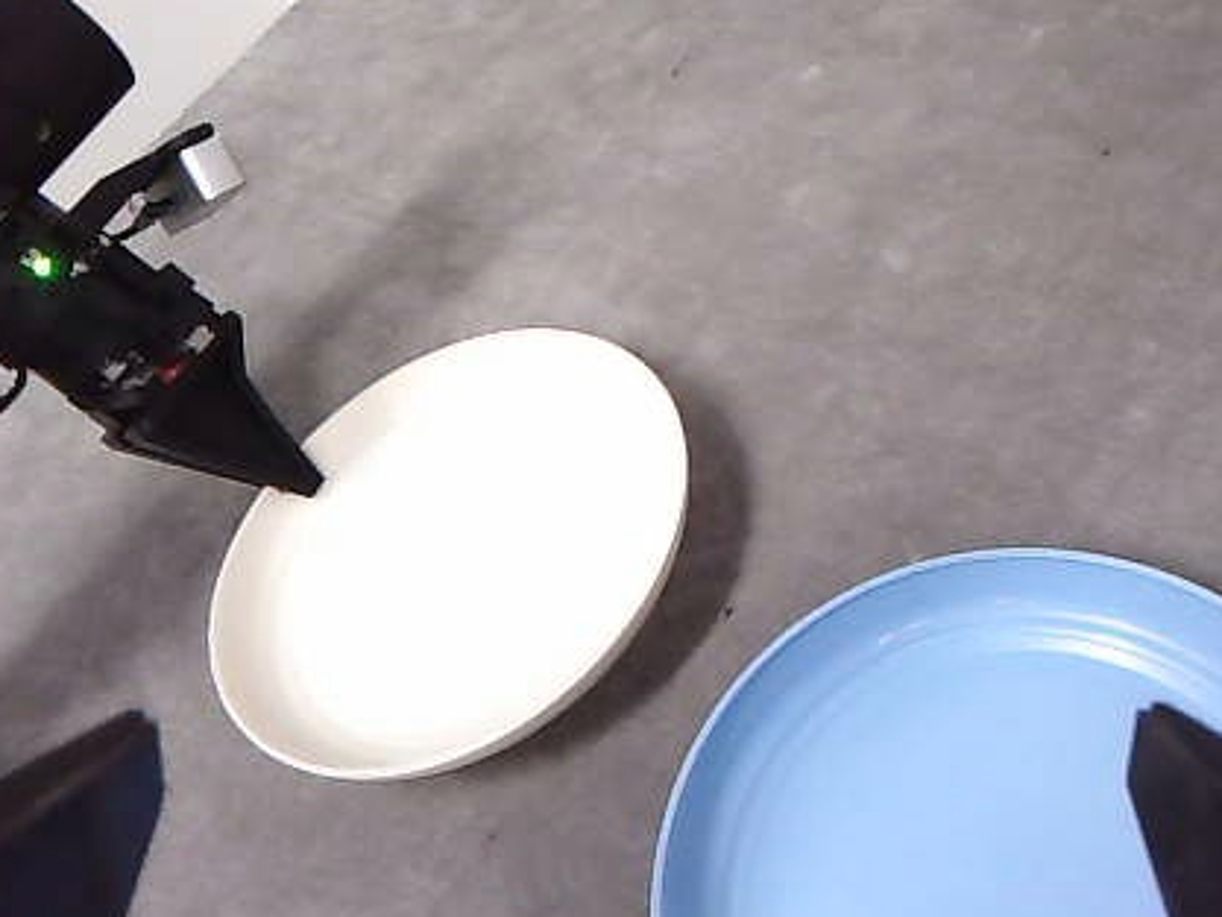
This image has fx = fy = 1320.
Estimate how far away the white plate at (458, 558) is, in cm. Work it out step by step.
Physical size ~ 19.1 cm
Edges: (244, 731), (661, 384)
Size in pixels = sqrt((661 - 244)**2 + (731 - 384)**2) = 542 px
Depth = focal length * physical size / size in pixels = 1320 * 19.1 / 542 = 46.5 cm
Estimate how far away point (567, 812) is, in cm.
43.5
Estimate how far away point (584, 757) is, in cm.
44.5
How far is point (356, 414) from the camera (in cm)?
55.2
